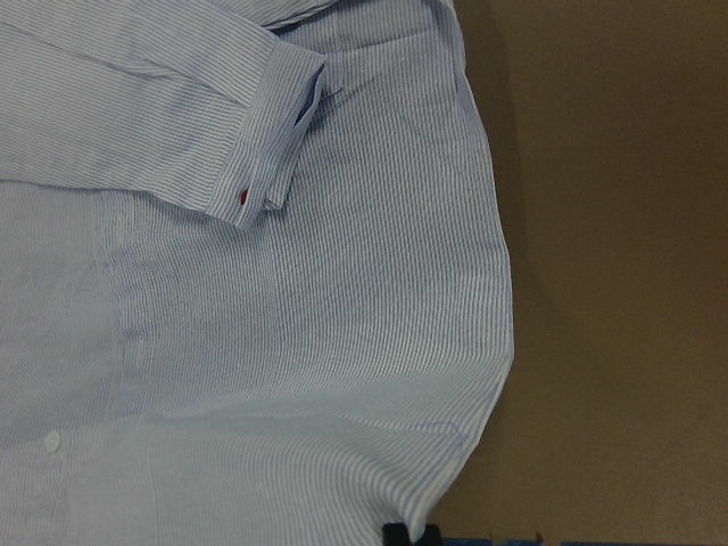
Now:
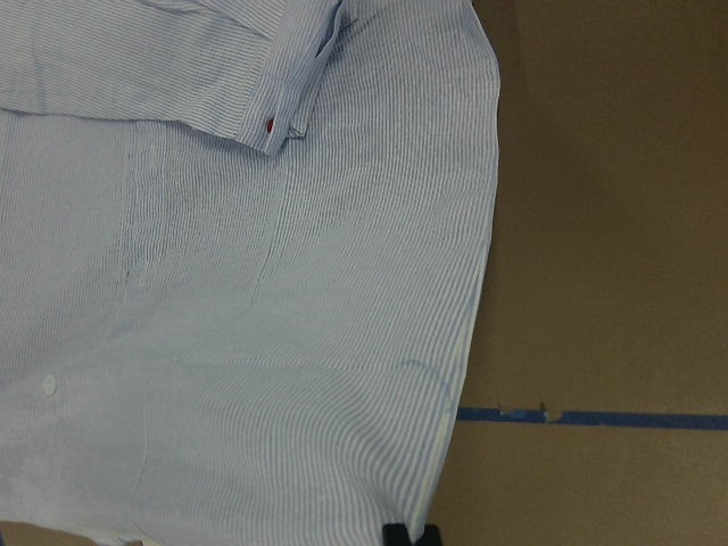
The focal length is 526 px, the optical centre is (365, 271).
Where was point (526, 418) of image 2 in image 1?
out of view
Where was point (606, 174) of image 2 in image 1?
[587, 292]
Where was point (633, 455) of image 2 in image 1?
out of view
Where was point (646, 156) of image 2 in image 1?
[627, 275]
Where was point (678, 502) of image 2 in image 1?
out of view
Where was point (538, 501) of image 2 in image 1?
out of view
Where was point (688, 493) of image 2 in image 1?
out of view
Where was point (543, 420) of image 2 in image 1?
out of view
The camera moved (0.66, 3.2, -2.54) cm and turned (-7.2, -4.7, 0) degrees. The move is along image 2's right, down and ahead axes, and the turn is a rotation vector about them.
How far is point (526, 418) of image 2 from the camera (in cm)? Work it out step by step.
In image 1: out of view, so can't triangulate
Depth by eye ≈ 35.4 cm
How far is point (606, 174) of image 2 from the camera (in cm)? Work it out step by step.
In image 1: (587, 292)
Lens distortion: small
Corrected for the turn = (587, 292) rotated by (7.2, 4.7, 0) degrees = (641, 225)
Disparity in y = 225 − 174 = 51 px
Pixels from centre = 225 − 271 = -46 px
Depth = (focal length × move down − pixels from centre × move ahead) / disparity = (526 × 3.2 − (-46) × (-2.54)) / 51 = (1683.2 − 116.84) / 51 = 1566.36 / 51 = 30.7 cm
